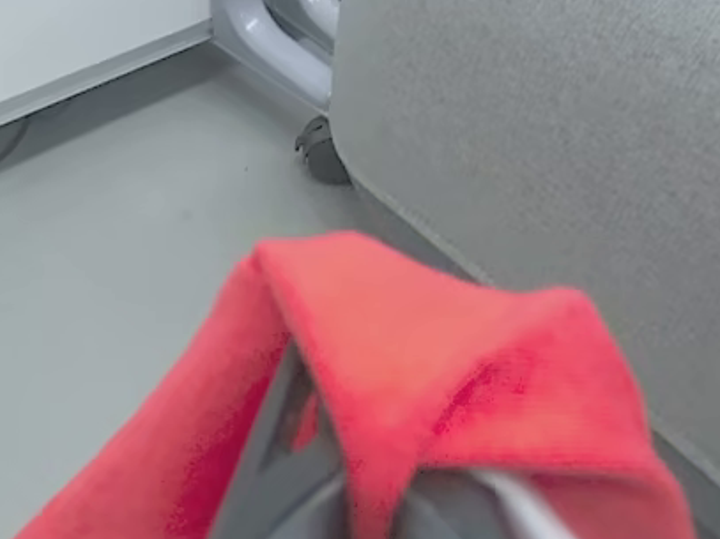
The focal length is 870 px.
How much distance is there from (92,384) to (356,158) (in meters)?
0.24

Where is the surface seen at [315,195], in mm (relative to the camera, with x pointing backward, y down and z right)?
(-748, -64, -37)

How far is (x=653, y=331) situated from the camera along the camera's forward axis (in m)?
0.43

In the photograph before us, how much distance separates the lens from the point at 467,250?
0.52m

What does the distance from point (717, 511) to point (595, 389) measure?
42.6 cm

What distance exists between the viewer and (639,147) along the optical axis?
1.282 feet

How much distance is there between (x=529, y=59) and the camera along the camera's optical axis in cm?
42.3

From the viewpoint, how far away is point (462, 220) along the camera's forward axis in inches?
20.25

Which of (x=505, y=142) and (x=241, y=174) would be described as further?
(x=241, y=174)

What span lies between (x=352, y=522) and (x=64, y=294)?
620mm

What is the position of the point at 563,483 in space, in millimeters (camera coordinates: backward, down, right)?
(-83, 21, 20)

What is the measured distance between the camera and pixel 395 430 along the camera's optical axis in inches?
2.91

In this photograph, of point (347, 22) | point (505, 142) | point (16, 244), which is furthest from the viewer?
point (16, 244)

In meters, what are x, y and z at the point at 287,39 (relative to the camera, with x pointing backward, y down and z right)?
(-0.776, -0.205, -0.063)

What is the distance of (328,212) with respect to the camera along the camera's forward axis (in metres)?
0.73

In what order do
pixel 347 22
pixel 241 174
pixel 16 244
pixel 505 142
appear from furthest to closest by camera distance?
pixel 241 174 > pixel 16 244 > pixel 347 22 > pixel 505 142

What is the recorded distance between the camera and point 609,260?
43.1 centimetres

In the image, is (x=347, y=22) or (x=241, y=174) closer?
(x=347, y=22)

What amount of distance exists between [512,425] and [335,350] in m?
0.02

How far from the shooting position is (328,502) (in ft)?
0.24

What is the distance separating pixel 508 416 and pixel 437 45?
16.28 inches
